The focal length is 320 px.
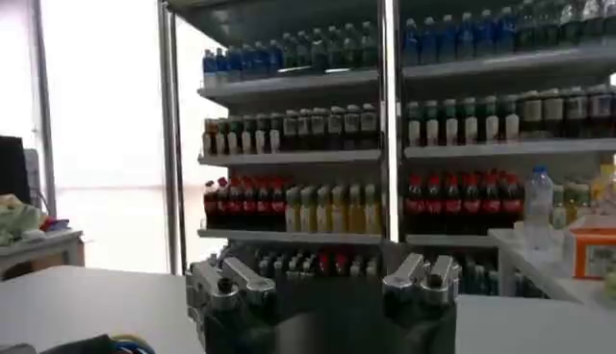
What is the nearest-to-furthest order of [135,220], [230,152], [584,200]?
[584,200]
[230,152]
[135,220]

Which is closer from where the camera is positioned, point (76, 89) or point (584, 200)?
point (584, 200)

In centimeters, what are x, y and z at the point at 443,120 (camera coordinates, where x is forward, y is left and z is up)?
(130.8, -54.1, 25.7)

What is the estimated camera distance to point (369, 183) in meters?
1.700

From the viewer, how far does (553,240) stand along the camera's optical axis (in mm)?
909

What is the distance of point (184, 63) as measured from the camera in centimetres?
230.3

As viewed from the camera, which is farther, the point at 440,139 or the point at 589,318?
the point at 440,139

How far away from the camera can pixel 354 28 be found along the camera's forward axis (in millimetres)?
1425

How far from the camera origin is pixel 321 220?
1410 mm

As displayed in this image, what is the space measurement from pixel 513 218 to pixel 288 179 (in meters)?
0.975

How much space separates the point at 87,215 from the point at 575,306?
123.20 inches

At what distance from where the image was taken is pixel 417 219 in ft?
4.309

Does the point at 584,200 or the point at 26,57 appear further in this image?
the point at 26,57

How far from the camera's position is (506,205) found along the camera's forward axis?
1.214 meters

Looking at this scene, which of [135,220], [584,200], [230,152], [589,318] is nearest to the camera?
[589,318]

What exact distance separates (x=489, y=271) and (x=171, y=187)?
207.1 cm

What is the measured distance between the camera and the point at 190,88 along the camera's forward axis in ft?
7.529

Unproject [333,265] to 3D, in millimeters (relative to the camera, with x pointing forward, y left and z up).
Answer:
(1421, -97, -367)

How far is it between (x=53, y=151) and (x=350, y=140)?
8.780ft

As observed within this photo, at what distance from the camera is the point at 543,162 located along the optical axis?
1.470 meters

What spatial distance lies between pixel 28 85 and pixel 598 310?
3641 mm

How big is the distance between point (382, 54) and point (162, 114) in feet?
5.843

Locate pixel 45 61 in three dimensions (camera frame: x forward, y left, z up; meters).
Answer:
(2.602, 2.193, 1.007)
